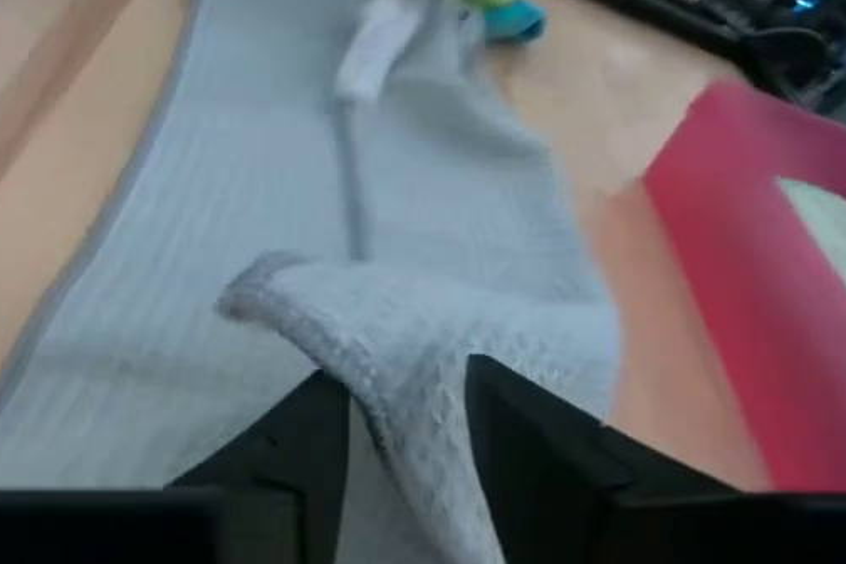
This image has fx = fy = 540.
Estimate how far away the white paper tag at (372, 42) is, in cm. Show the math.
Real size ≈ 2.7 cm
Endpoints: (356, 33), (397, 57)
Size in the image = √((397 - 356)² + (57 - 33)²) = 48 px
Distance = focal length · real size / size in the image = 540 · 2.7 / 48 = 30.4 cm
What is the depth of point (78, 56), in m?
0.250
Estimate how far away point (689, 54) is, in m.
0.544
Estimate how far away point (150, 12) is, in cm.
28.7
